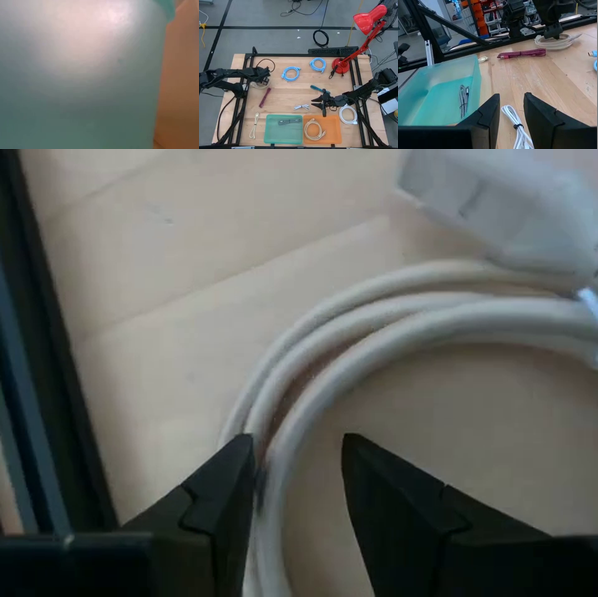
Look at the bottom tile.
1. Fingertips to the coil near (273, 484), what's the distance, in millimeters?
Around 11 millimeters
